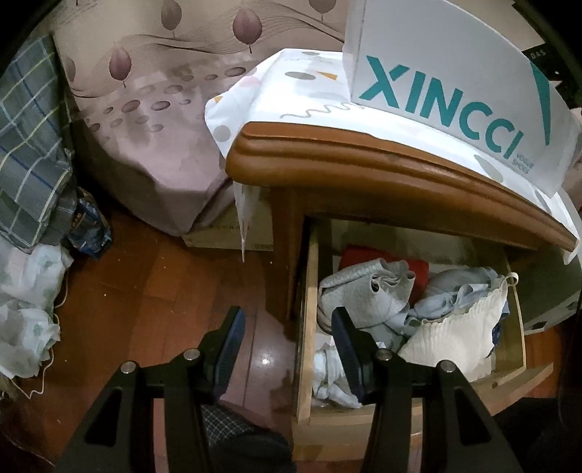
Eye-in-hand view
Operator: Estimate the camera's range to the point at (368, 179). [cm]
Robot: 11.1 cm.
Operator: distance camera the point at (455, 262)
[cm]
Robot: 31.4 cm.
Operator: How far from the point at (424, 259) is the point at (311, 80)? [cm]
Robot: 30.6 cm.
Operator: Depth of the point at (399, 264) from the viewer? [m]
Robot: 0.202 m.
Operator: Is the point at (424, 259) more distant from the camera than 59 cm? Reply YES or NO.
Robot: NO.
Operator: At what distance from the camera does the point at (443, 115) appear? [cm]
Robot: 11.9 cm.
